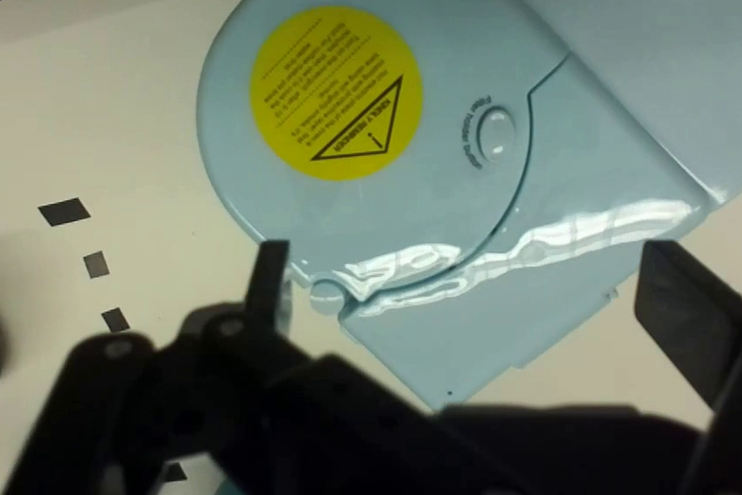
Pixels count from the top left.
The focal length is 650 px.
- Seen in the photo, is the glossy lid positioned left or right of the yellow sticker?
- right
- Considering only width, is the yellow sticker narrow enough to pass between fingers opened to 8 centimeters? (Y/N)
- Y
